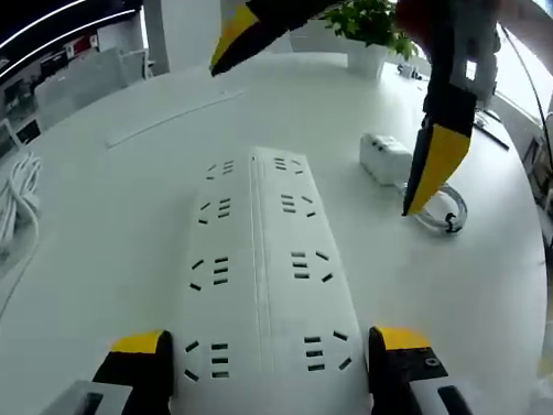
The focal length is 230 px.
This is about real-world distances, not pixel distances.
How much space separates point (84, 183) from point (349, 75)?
0.739 metres

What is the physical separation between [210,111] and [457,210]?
0.366 metres

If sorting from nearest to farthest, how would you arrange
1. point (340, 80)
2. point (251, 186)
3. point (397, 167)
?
point (251, 186), point (397, 167), point (340, 80)

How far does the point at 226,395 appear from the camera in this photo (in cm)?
6.5

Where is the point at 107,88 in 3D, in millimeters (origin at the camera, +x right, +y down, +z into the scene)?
(-743, -556, 738)

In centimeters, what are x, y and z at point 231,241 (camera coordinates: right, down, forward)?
(-2.3, 1.8, 11.8)

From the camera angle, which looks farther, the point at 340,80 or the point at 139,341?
the point at 340,80

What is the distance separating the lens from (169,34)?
67.86 inches

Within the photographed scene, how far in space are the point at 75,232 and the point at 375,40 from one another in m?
0.855

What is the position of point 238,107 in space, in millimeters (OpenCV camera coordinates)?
(-60, -165, 355)

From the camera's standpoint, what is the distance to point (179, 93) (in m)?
0.458

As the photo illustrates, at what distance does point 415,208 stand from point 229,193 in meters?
0.109

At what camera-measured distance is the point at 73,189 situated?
207 millimetres

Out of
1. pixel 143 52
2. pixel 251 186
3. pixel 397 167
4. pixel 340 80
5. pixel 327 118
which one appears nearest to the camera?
pixel 251 186

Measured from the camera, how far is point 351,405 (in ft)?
0.210

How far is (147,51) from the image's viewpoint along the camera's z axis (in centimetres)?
143.5

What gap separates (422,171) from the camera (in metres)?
0.091

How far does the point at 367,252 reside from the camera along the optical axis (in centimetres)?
15.3

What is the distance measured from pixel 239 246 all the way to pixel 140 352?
7.0 centimetres

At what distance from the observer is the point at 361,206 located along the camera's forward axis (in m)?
0.187

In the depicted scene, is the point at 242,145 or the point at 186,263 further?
the point at 242,145

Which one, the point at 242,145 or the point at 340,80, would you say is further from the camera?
the point at 340,80
